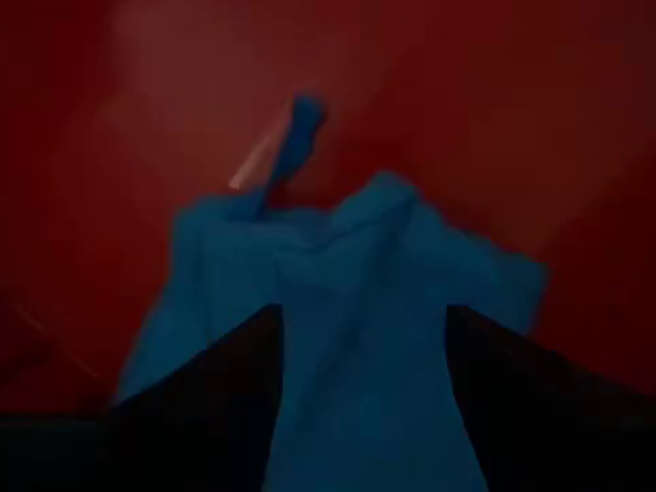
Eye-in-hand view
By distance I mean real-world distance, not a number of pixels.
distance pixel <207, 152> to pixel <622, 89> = 168mm
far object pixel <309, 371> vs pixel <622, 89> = pixel <622, 89>
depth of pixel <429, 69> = 177mm
